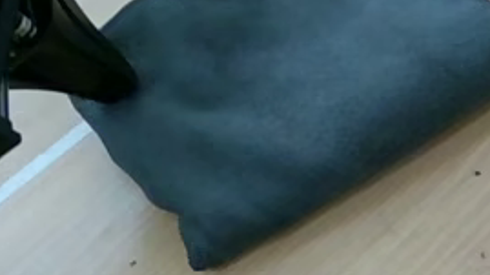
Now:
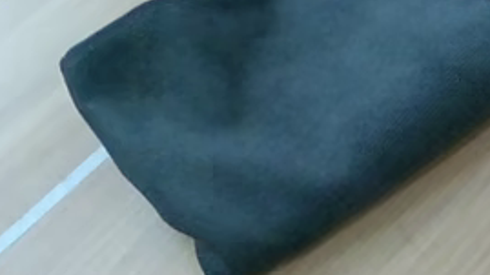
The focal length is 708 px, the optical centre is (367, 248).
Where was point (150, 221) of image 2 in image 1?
[132, 196]
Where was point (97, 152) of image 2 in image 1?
[80, 125]
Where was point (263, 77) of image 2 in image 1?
[253, 61]
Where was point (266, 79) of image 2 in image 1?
[256, 63]
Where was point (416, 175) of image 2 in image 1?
[398, 166]
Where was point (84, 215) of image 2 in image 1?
[65, 187]
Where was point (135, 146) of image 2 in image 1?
[124, 120]
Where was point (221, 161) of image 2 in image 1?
[209, 140]
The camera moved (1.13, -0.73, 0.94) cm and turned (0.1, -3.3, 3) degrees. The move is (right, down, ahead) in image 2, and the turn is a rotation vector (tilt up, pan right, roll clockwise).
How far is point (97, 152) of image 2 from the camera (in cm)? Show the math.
Match in image 1: (80, 125)
Lens distortion: small
With the camera's turn undone = (80, 125) rotated by (-0.1, 3.3, -3) degrees = (121, 143)
Parallax in x = 121 - 97 = 24 px
Pixels from centre = 121 - 367 = -246 px
Depth = (focal length * move right - pixels from centre * move ahead) / parallax = (708 * 1.13 - (-246) * 0.94) / 24 = (800.04 - (-231.24)) / 24 = 1031.28 / 24 = 43.0 cm
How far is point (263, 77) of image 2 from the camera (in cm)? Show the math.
Match in image 1: (253, 61)
Lens distortion: small
With the camera's turn undone = (253, 61) rotated by (-0.1, 3.3, -3) degrees = (285, 69)
Parallax in x = 285 - 263 = 22 px
Pixels from centre = 285 - 367 = -82 px
Depth = (focal length * move right - pixels from centre * move ahead) / parallax = (708 * 1.13 - (-82) * 0.94) / 22 = (800.04 - (-77.08)) / 22 = 877.12 / 22 = 39.9 cm
